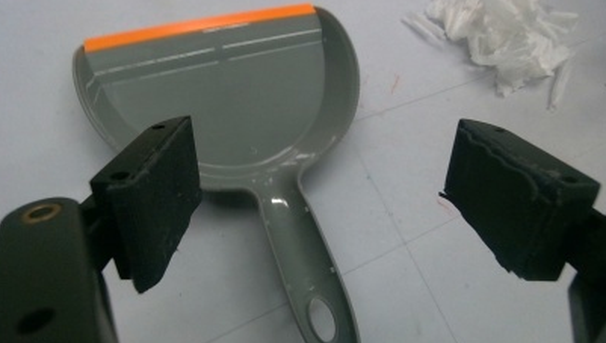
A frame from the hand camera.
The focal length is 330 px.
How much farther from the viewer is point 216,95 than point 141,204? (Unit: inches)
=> 6.4 in
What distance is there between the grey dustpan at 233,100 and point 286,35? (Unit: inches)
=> 2.8 in
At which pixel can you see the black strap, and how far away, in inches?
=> No black strap in this image
